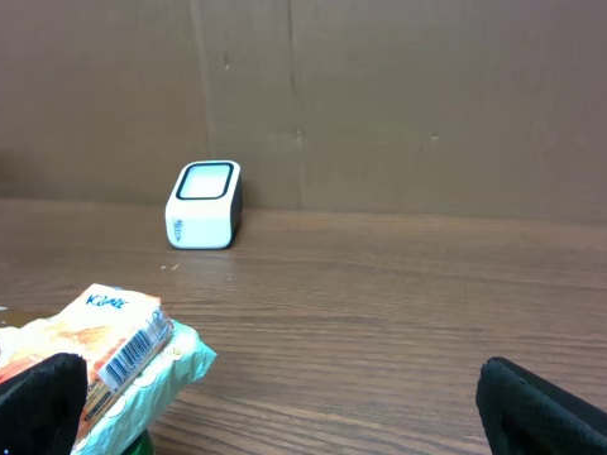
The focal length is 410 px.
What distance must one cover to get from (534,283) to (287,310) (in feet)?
0.875

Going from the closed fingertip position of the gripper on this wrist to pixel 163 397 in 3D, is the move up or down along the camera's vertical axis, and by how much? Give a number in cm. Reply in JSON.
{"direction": "down", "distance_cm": 5.3}

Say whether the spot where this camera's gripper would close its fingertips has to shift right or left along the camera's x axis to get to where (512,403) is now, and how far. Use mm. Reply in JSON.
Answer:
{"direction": "right", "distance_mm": 46}

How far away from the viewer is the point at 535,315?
0.402m

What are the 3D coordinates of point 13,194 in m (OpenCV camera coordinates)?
(-0.605, -0.070, 0.820)

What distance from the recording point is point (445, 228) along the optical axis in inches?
22.94

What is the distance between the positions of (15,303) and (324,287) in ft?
1.161

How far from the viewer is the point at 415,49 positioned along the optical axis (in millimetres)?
534

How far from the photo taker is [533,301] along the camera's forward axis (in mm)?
423

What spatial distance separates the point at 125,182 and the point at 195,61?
266mm

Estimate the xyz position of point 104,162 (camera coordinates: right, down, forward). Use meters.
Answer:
(-0.362, -0.118, 0.726)

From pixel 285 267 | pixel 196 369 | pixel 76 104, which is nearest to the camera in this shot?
pixel 196 369

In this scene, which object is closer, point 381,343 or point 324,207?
point 381,343

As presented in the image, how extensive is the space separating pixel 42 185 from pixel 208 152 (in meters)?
0.387

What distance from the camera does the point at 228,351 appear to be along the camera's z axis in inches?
14.55

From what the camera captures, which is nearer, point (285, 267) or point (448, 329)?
point (448, 329)

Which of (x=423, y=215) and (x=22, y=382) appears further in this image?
(x=423, y=215)

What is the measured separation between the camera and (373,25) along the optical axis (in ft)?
1.746

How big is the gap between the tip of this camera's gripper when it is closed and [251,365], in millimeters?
276

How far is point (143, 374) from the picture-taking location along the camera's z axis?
198 mm

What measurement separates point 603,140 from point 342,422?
1.609 ft

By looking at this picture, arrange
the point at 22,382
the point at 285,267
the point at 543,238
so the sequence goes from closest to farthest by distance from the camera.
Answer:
the point at 22,382, the point at 285,267, the point at 543,238

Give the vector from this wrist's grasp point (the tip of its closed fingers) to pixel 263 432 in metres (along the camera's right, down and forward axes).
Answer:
(-0.024, 0.113, 0.198)

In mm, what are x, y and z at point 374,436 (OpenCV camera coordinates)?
(50, 146, 288)

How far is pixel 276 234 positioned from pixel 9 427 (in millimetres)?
521

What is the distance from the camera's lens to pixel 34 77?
0.687 meters

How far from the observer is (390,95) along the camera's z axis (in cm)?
56.5
